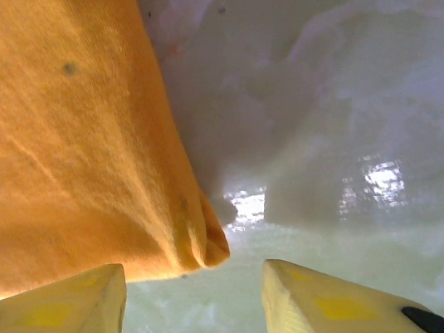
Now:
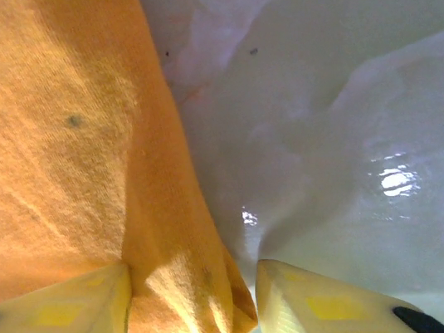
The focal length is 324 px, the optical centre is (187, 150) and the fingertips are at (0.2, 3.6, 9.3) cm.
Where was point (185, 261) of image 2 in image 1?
[164, 189]
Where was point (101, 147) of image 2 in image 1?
[91, 92]
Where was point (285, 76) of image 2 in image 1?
[249, 32]
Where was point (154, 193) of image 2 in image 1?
[137, 127]
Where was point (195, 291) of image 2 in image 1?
[173, 216]
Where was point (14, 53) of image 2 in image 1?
[18, 7]
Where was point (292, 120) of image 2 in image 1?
[256, 70]
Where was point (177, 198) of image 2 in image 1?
[156, 131]
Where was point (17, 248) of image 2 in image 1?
[15, 195]
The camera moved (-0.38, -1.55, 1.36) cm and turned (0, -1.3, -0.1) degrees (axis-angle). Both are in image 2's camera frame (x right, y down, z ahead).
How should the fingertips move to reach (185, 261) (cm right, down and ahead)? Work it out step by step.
Same point in image 1: (164, 189)
Lens distortion: small
With the camera's turn undone = (164, 189) rotated by (0, 1.3, 0.1) degrees = (171, 189)
Disparity in y = 189 - 261 = -72 px
Pixels from centre = 189 - 150 = 39 px
Depth = (focal length * move down - pixels from centre * move ahead) / disparity = (324 * (-1.55) - 39 * 1.36) / (-72) = (-502.2 - 53.04) / (-72) = -555.24 / (-72) = 7.7 cm
Right of the camera = (x - centre x) * depth / focal length = (185 - 187) * 7.7 / 324 = 0.0 cm
Down from the camera = (y - centre y) * depth / focal length = (261 - 150) * 7.7 / 324 = 2.6 cm
Offset = (right, down, depth) - fingertips = (0.0, 2.6, 7.7) - (0.2, 3.6, 9.3) = (-0.2, -1.0, -1.6) cm
Between the fingers? maybe
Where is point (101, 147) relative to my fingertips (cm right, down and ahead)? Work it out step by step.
Same point in image 1: (91, 92)
Lens distortion: small
With the camera's turn undone = (91, 92) rotated by (0, 1.3, 0.1) degrees = (99, 92)
Disparity in y = 92 - 147 = -55 px
Pixels from centre = 92 - 150 = -58 px
Depth = (focal length * move down - pixels from centre * move ahead) / disparity = (324 * (-1.55) - (-58) * 1.36) / (-55) = (-502.2 - (-78.88)) / (-55) = -423.32 / (-55) = 7.7 cm
Right of the camera = (x - centre x) * depth / focal length = (101 - 187) * 7.7 / 324 = -2.0 cm
Down from the camera = (y - centre y) * depth / focal length = (147 - 150) * 7.7 / 324 = -0.1 cm
Offset = (right, down, depth) - fingertips = (-2.0, -0.1, 7.7) - (0.2, 3.6, 9.3) = (-2.2, -3.7, -1.6) cm
Between the fingers? no
